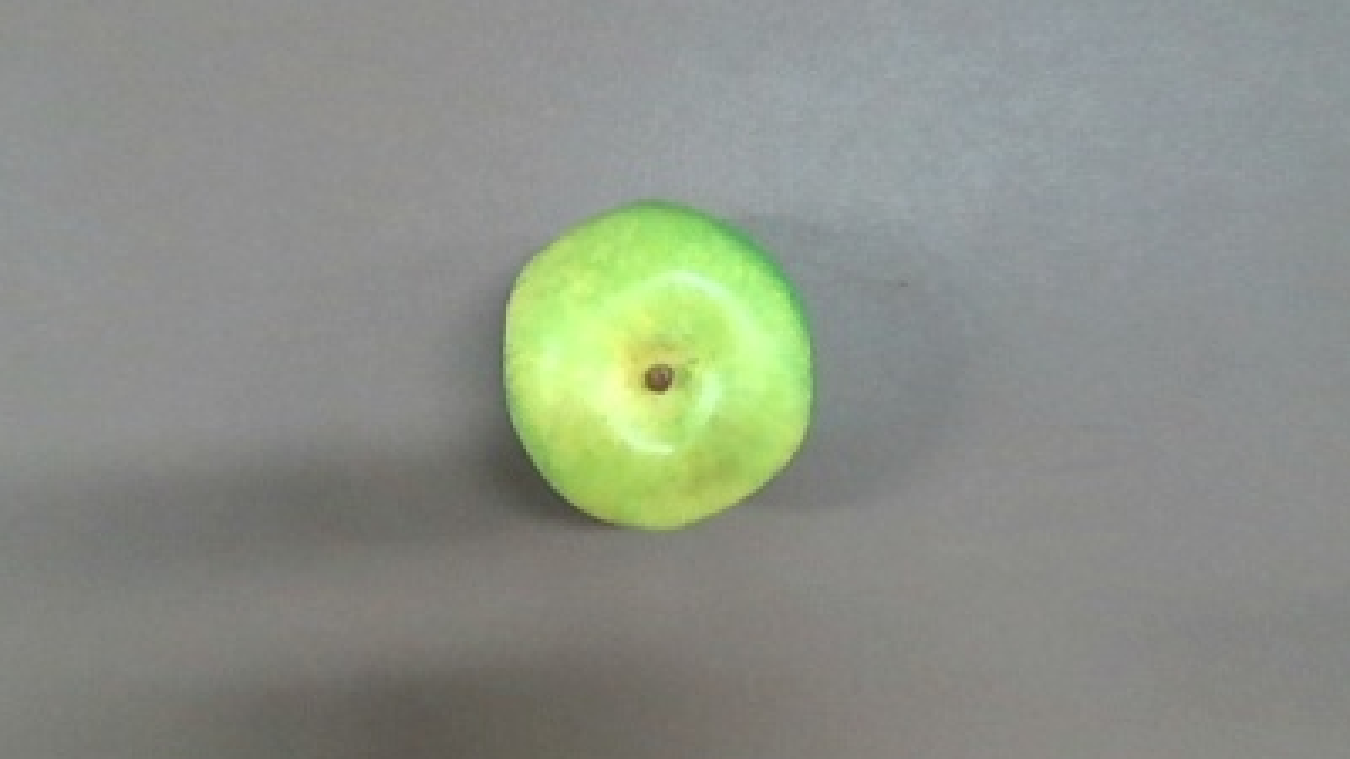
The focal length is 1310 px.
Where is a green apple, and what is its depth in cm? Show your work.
Position in the image: (659, 352)
Edge pixels: (587, 225), (728, 505)
Size in the image = √((728 − 587)² + (505 − 225)²) = 313 px
Real size ≈ 7.3 cm
Distance = focal length × real size ÷ size in the image = 1310 × 7.3 ÷ 313 = 30.6 cm
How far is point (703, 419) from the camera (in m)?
0.30
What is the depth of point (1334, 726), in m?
0.36
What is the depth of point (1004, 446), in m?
0.36
